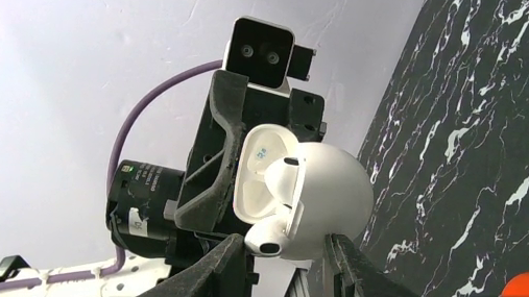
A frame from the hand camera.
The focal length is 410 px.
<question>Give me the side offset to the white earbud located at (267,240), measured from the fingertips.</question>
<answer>0.2 inches to the left</answer>
